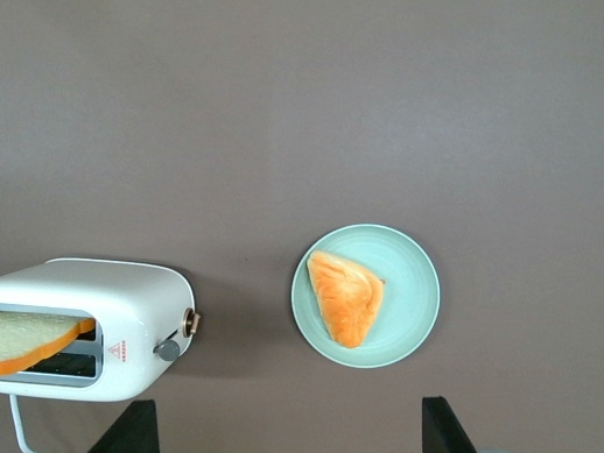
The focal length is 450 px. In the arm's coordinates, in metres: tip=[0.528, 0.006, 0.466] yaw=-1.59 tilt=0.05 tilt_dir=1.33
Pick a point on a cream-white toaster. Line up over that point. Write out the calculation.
Cream-white toaster: at (137, 298)
Going straight down, the gripper lands at: (332, 240)
Offset right in the image: about -0.215 m
Offset up in the image: about -0.047 m
Image right, in the arm's axes = (cos(yaw), sin(yaw)) = (cos(-1.59), sin(-1.59)) = (-0.019, -1.000)
Image up, in the arm's axes = (-sin(yaw), cos(yaw)) = (1.000, -0.019)
Move = offset right * image right + offset up * image up = -0.215 * (-0.019, -1.000) + (-0.047) * (1.000, -0.019) = (-0.043, 0.216) m
Goal = tip + move = (0.528, 0.006) + (-0.043, 0.216) = (0.485, 0.222) m
Length of the move = sqrt((-0.043)^2 + 0.216^2) = 0.220 m
Lined up before the move (within 0.02 m)? 0.220 >= 0.02, so no
